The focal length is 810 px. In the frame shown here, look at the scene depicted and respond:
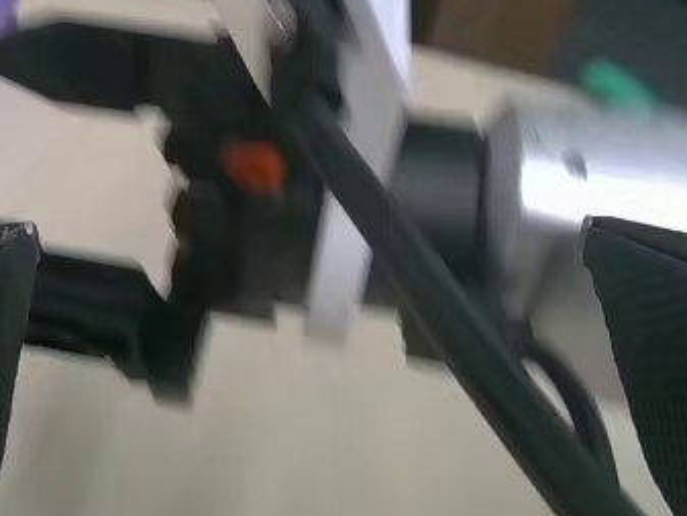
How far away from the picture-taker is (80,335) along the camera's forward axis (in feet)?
0.57

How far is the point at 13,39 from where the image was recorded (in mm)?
204

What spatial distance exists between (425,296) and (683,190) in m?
0.11

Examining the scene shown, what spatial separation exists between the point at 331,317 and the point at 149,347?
0.135ft

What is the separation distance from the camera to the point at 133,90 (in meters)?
0.21

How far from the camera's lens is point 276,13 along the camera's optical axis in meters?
0.13

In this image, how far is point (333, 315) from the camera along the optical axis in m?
0.18

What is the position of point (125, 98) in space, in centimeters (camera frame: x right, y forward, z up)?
(-5.9, 20.9, 4.3)

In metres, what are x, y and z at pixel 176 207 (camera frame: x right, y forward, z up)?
(-0.040, 0.190, 0.012)

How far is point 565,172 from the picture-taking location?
18.5 cm

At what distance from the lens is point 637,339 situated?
9.4cm

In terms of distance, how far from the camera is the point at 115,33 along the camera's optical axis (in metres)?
0.20

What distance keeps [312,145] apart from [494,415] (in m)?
0.05

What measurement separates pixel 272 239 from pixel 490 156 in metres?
0.06

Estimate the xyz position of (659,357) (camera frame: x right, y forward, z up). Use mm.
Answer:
(33, 90, -10)

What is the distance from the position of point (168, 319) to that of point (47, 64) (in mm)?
81

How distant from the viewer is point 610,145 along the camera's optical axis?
0.19m
